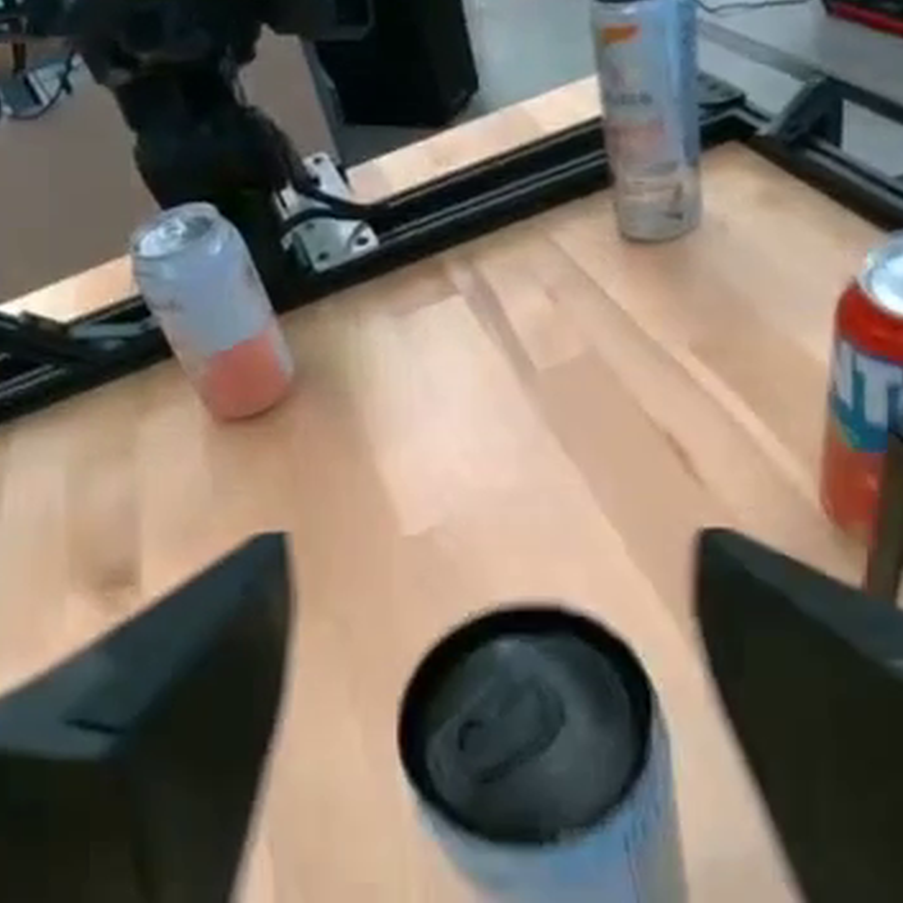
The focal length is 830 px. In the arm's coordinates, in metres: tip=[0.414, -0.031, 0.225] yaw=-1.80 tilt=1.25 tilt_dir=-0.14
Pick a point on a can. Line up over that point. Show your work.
Can: pixel (533, 732)
Spot straight below the gripper: (576, 831)
Offset right in the image ≈ -0.006 m
Offset up in the image ≈ 0.020 m
Image right, in the arm's axes = (cos(yaw), sin(yaw)) = (cos(-1.80), sin(-1.80)) = (-0.227, -0.974)
Image up, in the arm's axes = (-sin(yaw), cos(yaw)) = (0.974, -0.227)
Move = offset right × image right + offset up × image up = -0.006 × (-0.227, -0.974) + 0.020 × (0.974, -0.227) = (0.021, 0.001) m
New position = tip + move = (0.414, -0.031) + (0.021, 0.001) = (0.435, -0.030) m
Distance to move = √(0.021² + 0.001²) = 0.021 m
Lined up already (within 0.02 m)? 0.021 ≥ 0.02, so no
